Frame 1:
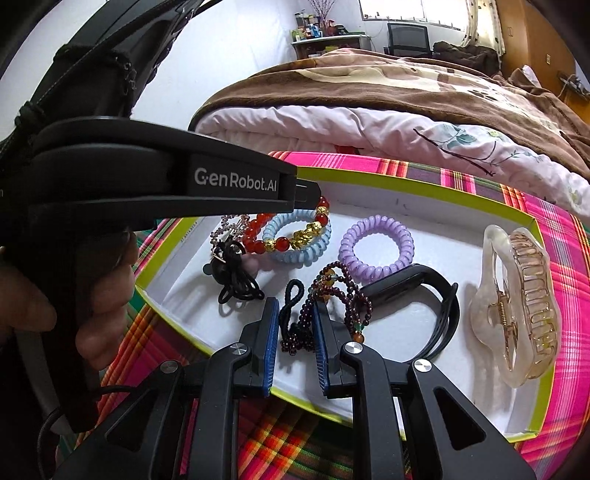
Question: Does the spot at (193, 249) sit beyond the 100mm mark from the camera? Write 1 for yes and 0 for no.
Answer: 1

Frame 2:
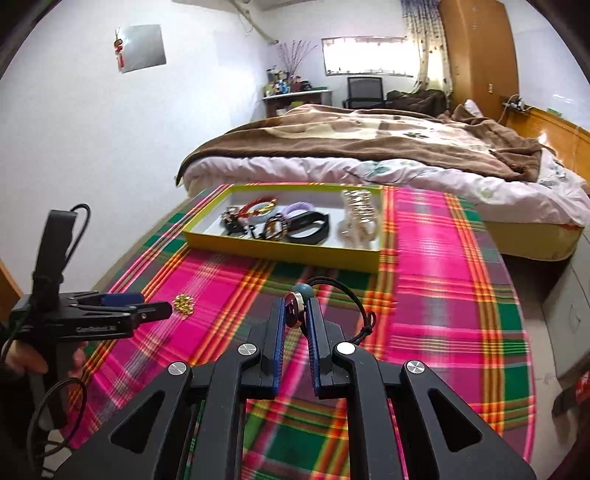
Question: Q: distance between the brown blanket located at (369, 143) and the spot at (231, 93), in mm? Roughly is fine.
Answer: ~1744mm

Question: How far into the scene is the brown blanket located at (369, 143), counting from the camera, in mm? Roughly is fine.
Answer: ~791mm

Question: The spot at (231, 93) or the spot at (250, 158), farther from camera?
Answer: the spot at (231, 93)

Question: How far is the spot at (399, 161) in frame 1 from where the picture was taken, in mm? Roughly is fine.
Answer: ~212mm

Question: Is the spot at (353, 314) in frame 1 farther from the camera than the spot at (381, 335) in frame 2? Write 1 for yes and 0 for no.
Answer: 0

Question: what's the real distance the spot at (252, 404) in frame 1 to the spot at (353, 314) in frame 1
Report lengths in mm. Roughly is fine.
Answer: ~79mm

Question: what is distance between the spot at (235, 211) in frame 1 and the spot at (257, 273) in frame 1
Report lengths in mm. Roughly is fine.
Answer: ~98mm

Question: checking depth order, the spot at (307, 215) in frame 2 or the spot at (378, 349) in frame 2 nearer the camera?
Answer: the spot at (378, 349) in frame 2

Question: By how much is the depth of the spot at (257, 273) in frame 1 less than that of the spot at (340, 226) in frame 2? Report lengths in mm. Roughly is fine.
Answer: 159mm

